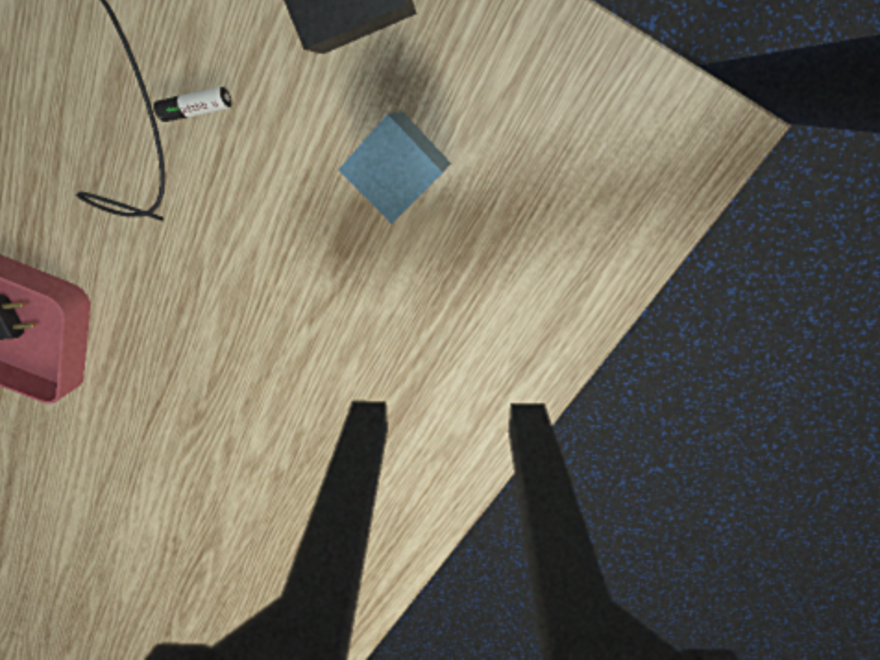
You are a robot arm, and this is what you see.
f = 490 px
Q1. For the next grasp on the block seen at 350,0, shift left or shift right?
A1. left

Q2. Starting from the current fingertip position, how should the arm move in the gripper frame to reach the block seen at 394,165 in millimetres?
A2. left: 34, up: 19, forward: 212

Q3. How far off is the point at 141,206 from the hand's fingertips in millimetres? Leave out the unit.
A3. 366

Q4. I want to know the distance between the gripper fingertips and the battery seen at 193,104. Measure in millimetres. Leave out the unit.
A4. 316

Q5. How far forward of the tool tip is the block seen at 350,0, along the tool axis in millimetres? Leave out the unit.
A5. 232

